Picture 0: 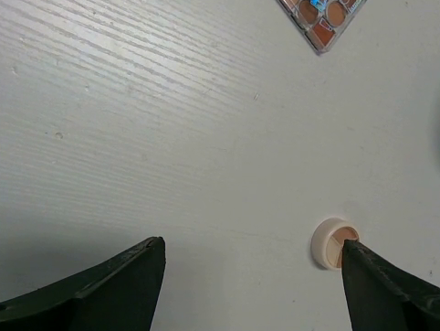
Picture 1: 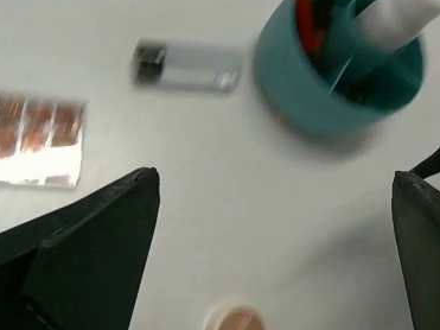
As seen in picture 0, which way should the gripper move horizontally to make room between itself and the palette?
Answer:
Left.
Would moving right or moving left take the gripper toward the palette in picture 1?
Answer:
Left.
